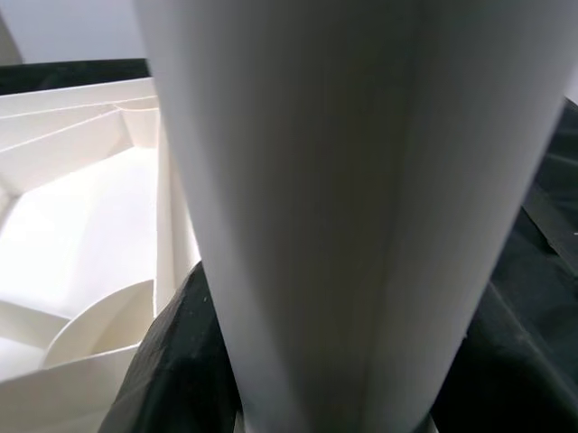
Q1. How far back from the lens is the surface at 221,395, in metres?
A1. 0.060 metres.

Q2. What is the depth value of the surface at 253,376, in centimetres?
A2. 6.0 centimetres.

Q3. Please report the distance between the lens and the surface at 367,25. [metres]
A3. 0.040 metres.

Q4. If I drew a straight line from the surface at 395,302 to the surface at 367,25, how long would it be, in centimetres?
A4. 3.9 centimetres.

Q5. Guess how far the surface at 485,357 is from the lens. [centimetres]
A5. 5.8 centimetres.

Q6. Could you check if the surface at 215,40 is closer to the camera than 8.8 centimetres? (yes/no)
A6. Yes.

